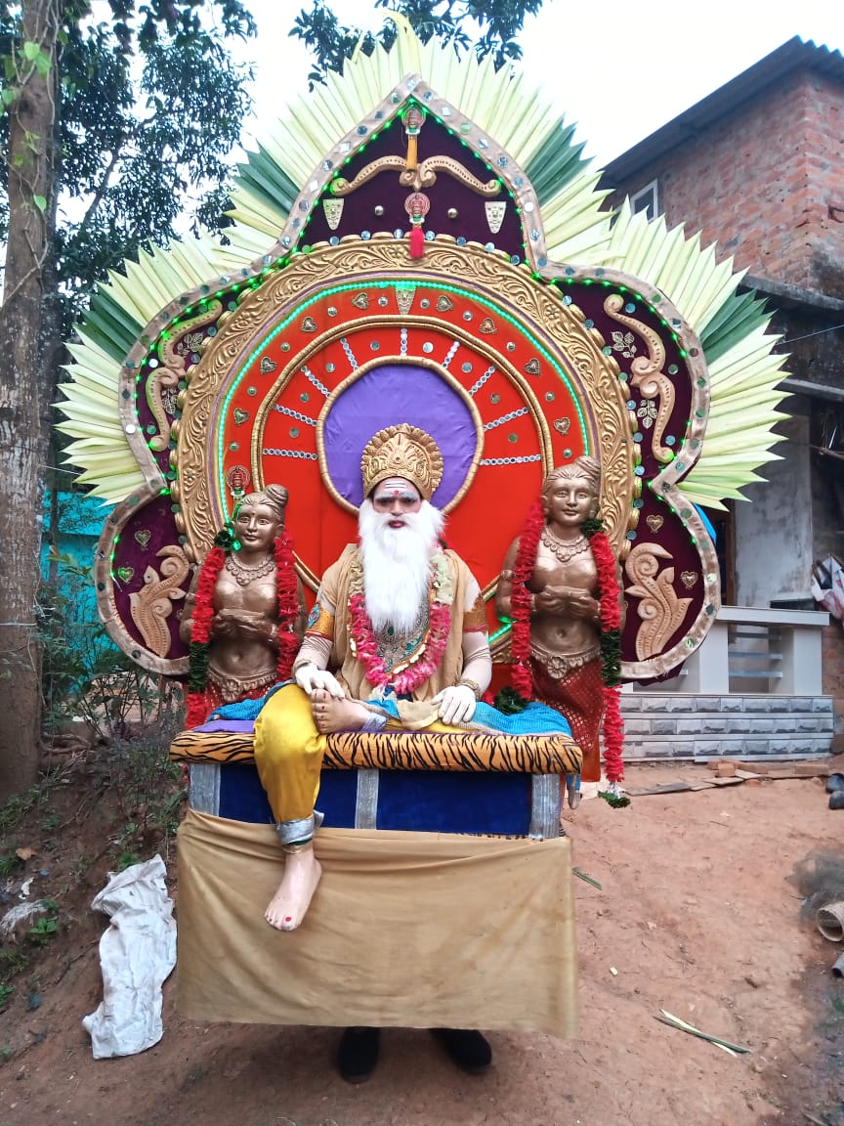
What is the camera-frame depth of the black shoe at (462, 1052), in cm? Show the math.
Opposite edges: (442, 1029), (479, 1074)
True size parallel to the image plane ≈ 21.0 cm
Apparent size = √((479 - 442)² + (1074 - 1029)²) = 58 px
Focal length ≈ 750 px
Depth = focal length × true size / apparent size = 750 × 21.0 / 58 = 271.6 cm
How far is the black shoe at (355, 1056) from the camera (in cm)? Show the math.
Opposite edges: (357, 1028), (357, 1083)
True size parallel to the image plane ≈ 19.8 cm
Apparent size = 1083 - 1028 = 55 px
Depth = focal length × true size / apparent size = 750 × 19.8 / 55 = 270.0 cm
